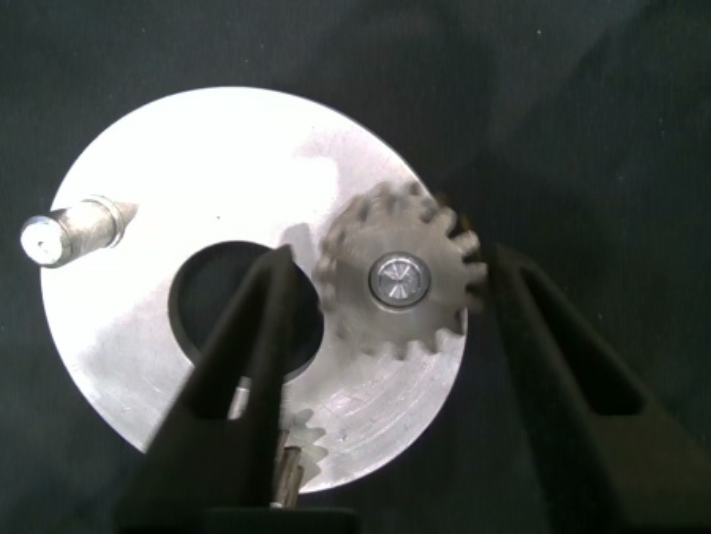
Operator: When the disc is pulled away from the gear, which side of the disc goes first, right or left?
Robot: Left
Operator: Sweeping a vertical line from the image's left edge toward its right, would it reach the gear before the disc?
Robot: No
Operator: Reading the image line by line, starting at the top like a page of text, which of the gear or the disc comes later?
Robot: The gear
